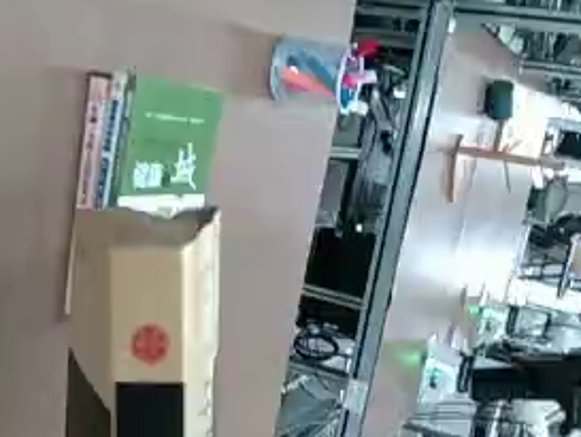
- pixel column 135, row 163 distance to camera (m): 0.8
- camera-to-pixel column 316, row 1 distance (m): 1.2
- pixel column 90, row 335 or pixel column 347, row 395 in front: pixel column 90, row 335
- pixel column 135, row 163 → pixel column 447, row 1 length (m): 1.4
